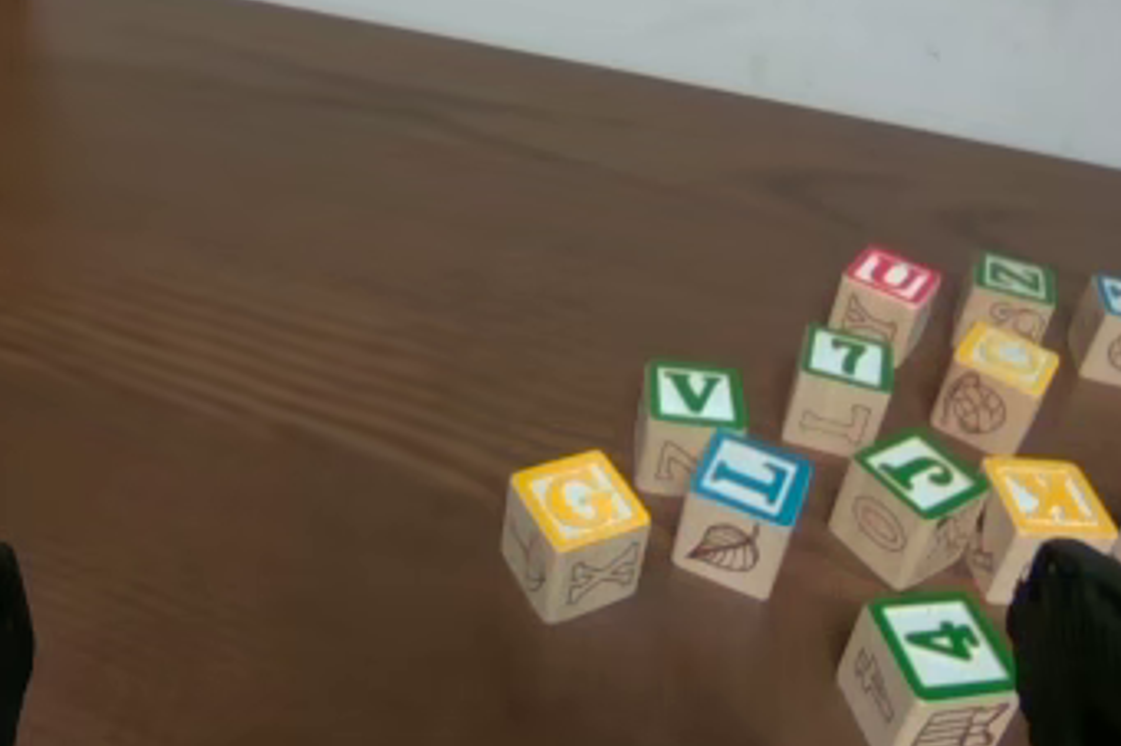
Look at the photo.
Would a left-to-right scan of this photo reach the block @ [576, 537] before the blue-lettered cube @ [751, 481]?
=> yes
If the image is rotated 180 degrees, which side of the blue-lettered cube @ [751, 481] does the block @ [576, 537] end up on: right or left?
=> right
